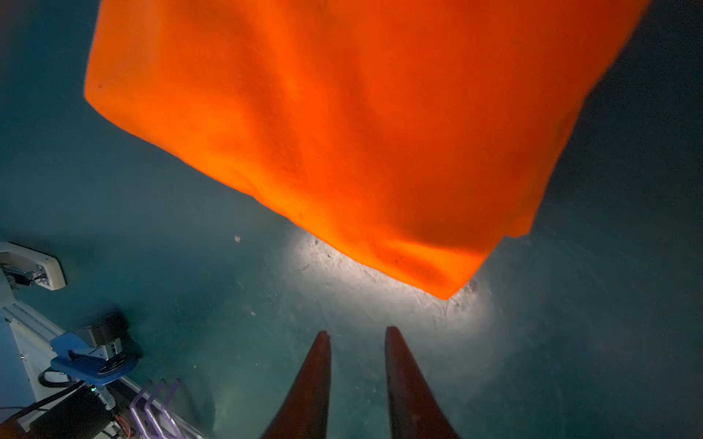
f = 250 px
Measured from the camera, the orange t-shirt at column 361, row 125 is 105 mm away.
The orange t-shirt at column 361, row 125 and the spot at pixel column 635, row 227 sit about 124 mm from each other.
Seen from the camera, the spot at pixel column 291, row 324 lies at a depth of 192 mm.
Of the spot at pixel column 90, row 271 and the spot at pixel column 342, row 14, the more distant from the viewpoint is the spot at pixel column 90, row 271.
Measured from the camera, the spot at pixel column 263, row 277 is 190 mm away.
